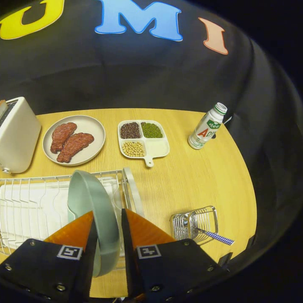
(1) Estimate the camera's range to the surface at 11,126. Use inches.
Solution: 8.0 inches.
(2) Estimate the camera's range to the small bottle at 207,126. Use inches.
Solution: 15.4 inches.
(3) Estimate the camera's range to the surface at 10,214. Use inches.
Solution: 6.9 inches.
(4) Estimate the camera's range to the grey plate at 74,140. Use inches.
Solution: 14.5 inches.
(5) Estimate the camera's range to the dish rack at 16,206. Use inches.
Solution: 7.8 inches.
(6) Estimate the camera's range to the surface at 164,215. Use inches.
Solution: 12.7 inches.
